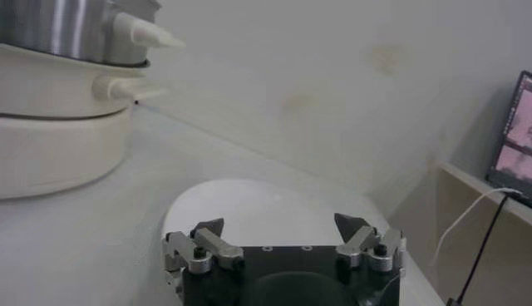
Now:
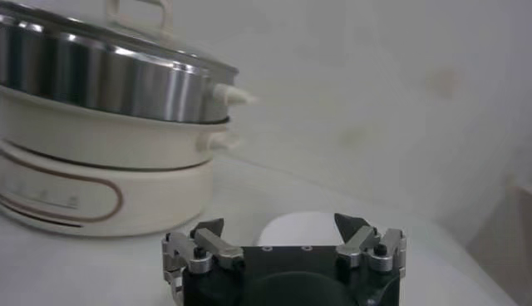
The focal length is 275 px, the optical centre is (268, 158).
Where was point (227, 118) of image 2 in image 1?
[145, 62]
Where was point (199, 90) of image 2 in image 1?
[100, 18]
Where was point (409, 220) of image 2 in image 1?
[341, 192]
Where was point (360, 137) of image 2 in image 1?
[304, 106]
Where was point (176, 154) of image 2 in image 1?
[67, 98]
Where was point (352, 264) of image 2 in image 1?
on the gripper
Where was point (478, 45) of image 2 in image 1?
[425, 25]
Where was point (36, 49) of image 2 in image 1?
out of view
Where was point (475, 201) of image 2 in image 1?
[401, 177]
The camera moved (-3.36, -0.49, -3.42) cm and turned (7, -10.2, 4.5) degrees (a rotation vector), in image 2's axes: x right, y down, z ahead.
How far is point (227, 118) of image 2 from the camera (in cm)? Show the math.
Same point in image 1: (145, 62)
Lens distortion: small
Corrected for the turn = (145, 62) rotated by (-7, 10.2, -4.5) degrees = (198, 110)
Shift in x = 198 − 227 = -29 px
Pixels from centre = 198 − 268 = -70 px
Depth = (focal length × move right − pixels from centre × move ahead) ÷ shift = (275 × (-3.36) − (-70) × (-3.42)) ÷ (-29) = (-924 − 239.4) ÷ (-29) = -1163.4 ÷ (-29) = 40.1 cm
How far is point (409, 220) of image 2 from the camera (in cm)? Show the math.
Same point in image 1: (341, 192)
Lens distortion: small
Corrected for the turn = (341, 192) rotated by (-7, 10.2, -4.5) degrees = (403, 222)
Shift in x = 403 − 409 = -6 px, too small to triangulate
Estimated depth ≈ 63.5 cm
